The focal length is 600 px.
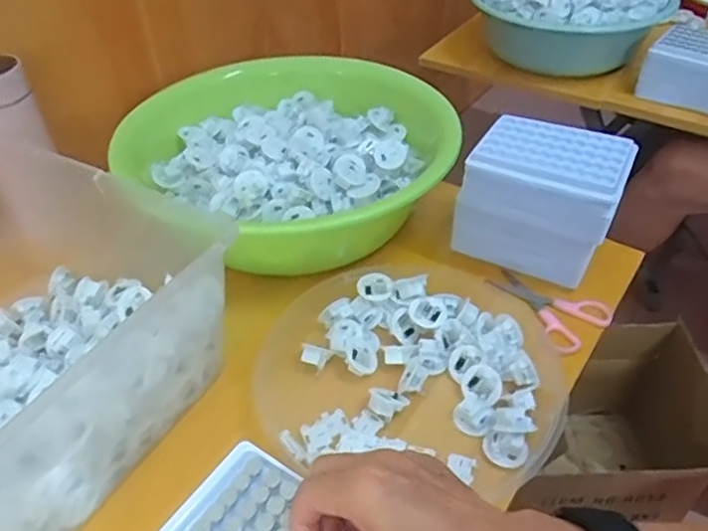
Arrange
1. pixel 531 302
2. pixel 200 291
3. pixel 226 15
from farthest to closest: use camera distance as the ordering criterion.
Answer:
pixel 226 15 → pixel 531 302 → pixel 200 291

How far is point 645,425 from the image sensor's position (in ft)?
3.028

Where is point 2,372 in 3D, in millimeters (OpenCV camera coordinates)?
(-279, 85, 480)

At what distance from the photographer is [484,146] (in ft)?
1.758

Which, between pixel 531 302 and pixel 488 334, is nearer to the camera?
pixel 488 334

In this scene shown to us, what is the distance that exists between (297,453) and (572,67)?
76.2 centimetres

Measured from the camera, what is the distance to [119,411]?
1.350 feet

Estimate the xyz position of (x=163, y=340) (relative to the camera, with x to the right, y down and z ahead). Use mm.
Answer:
(-136, 54, 432)

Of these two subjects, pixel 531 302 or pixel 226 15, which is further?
pixel 226 15

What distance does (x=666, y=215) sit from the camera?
3.200 feet

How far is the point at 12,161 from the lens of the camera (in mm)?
541

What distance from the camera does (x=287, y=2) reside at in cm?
108.8

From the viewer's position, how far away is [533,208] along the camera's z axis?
1.717ft

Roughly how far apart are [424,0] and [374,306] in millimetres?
1004

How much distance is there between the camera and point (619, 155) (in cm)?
51.6

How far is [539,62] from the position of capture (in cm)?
91.8

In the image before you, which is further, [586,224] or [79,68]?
[79,68]

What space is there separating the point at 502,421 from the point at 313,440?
0.142m

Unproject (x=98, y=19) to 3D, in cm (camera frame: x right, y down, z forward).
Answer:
(-32.8, -31.6, 77.7)

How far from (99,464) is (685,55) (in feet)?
2.661

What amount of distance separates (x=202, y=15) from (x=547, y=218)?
62.2cm

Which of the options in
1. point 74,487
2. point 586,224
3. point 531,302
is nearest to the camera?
point 74,487

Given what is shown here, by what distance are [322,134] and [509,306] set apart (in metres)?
0.262
